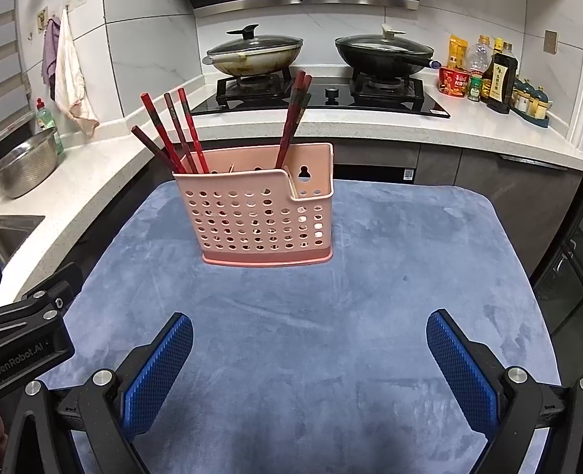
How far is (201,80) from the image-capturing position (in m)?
1.102

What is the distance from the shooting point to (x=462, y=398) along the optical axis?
7.1 cm

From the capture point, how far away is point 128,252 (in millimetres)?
434

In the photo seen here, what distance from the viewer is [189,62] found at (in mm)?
994

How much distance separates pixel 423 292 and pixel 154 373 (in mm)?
336

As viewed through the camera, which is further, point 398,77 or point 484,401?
point 398,77

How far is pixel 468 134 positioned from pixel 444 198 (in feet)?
0.855

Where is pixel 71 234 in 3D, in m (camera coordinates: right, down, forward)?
(-0.407, -0.004, 0.421)

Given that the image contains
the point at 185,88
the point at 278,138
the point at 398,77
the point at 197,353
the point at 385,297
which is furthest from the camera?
the point at 185,88

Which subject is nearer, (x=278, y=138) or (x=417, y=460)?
(x=417, y=460)

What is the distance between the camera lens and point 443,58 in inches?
36.07

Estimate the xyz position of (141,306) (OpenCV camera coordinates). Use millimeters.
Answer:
(-208, 94, 354)

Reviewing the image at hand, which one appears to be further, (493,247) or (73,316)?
(493,247)

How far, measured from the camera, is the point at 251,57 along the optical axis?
2.373 feet

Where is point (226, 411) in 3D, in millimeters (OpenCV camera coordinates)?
(-68, 175, 251)

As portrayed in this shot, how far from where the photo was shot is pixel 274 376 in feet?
0.911

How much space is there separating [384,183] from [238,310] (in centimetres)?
35.5

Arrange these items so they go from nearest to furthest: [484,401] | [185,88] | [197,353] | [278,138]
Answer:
[484,401] < [197,353] < [278,138] < [185,88]

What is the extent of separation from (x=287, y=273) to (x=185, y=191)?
0.547 feet

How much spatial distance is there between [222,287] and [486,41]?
124.4 centimetres

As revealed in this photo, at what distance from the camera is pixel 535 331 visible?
10.30 inches

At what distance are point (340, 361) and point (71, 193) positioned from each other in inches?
24.54

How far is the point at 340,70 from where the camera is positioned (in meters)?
1.026
